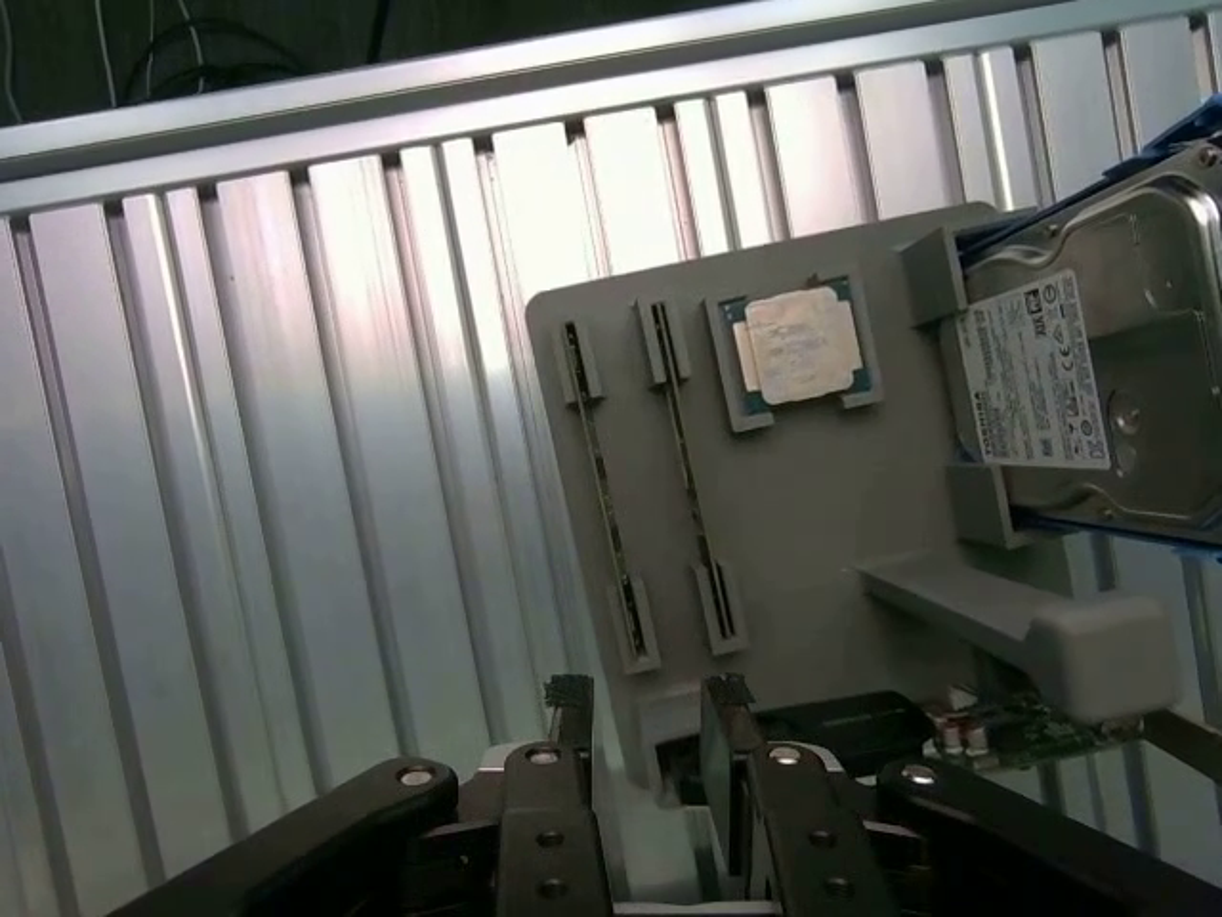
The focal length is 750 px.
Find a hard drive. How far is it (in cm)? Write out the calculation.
Pixel: (1083, 348)
Edges: (1080, 197), (1080, 524)
Apparent span = 524 − 197 = 327 px
True span ≈ 10.5 cm
Distance from the camera = focal length × true span / apparent span = 750 × 10.5 / 327 = 24.1 cm
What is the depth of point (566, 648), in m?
0.324
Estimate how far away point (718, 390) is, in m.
0.315
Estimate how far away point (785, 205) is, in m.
0.323
